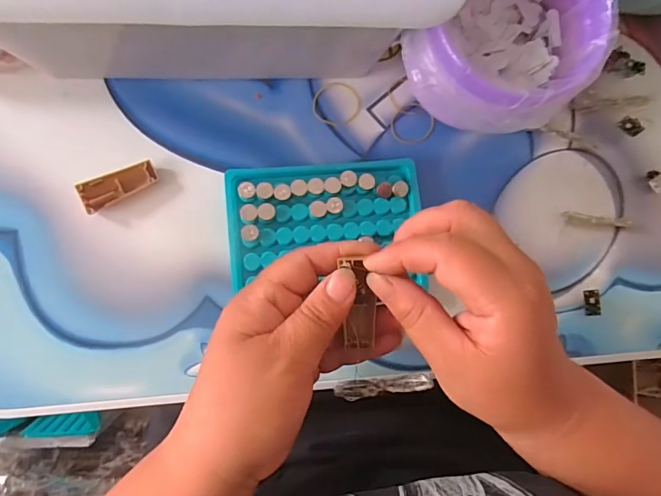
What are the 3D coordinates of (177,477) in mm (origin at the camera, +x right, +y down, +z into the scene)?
(-66, 99, 189)

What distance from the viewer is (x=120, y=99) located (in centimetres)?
30.8

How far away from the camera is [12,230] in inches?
11.37

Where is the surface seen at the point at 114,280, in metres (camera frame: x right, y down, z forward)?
(-0.144, 0.022, 0.294)

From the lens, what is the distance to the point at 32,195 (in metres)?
0.292

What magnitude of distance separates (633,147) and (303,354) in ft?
1.026

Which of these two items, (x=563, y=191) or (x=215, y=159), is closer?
(x=215, y=159)

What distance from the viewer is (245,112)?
316 millimetres

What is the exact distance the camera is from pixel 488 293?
19.0 centimetres

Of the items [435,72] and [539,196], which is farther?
[539,196]

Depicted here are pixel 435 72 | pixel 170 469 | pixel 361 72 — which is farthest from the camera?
pixel 361 72

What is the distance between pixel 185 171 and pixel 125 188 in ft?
0.132

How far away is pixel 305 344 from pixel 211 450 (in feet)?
0.197

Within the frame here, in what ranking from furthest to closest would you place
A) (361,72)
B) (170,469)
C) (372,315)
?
1. (361,72)
2. (372,315)
3. (170,469)

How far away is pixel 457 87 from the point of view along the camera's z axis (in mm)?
254

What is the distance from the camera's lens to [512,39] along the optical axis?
11.23 inches

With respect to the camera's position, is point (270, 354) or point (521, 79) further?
point (521, 79)

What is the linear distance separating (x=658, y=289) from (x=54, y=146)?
45.6 cm

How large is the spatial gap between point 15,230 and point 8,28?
0.403ft

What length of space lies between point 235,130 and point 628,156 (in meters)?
0.303

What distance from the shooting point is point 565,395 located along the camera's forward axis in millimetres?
210

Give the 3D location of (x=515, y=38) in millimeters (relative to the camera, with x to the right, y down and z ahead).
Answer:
(121, -136, 286)

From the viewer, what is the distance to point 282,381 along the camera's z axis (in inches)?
7.73
